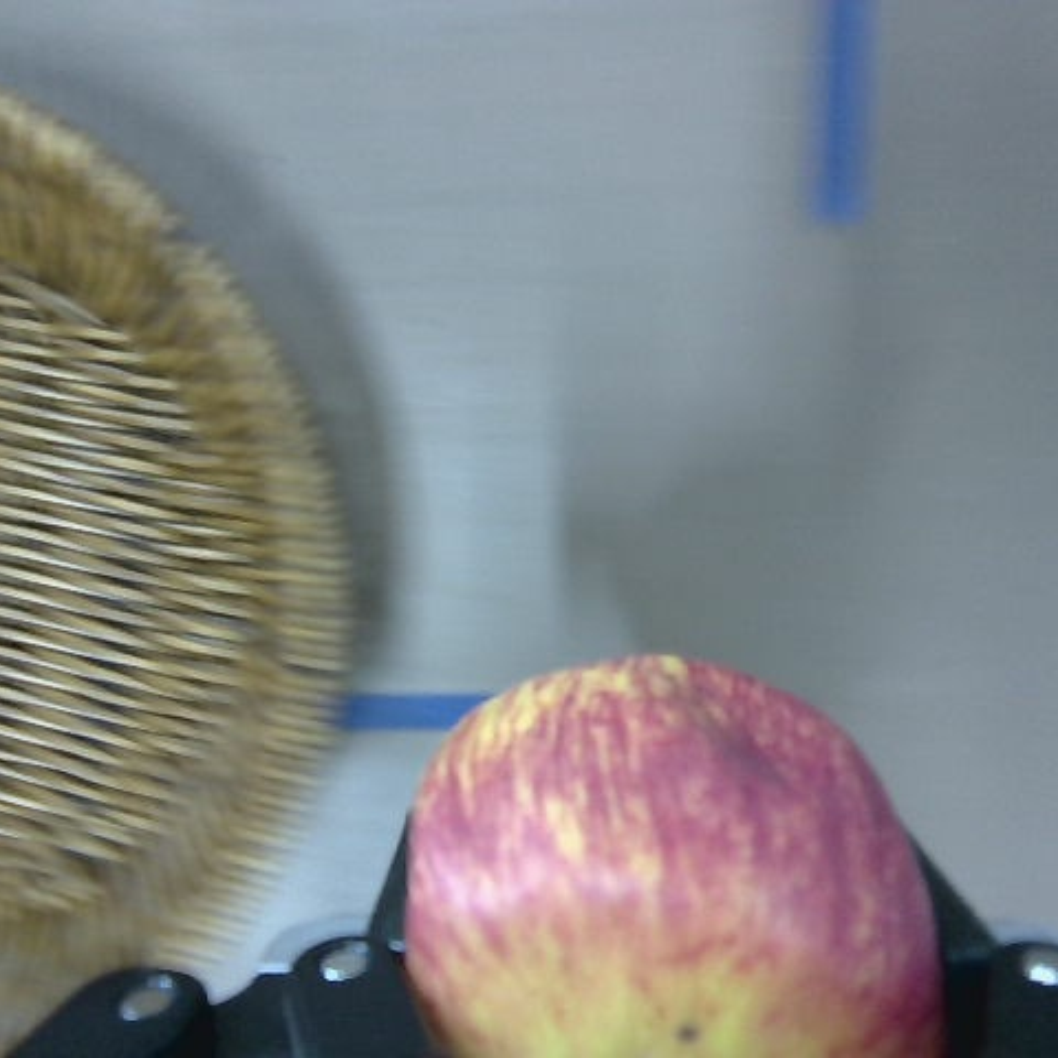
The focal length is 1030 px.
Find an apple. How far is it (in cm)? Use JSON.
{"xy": [662, 860], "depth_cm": 10.9}
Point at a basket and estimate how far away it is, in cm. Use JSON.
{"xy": [98, 596], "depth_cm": 25.6}
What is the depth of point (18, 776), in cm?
26.6
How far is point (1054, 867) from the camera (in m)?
0.26
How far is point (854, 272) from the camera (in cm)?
23.8
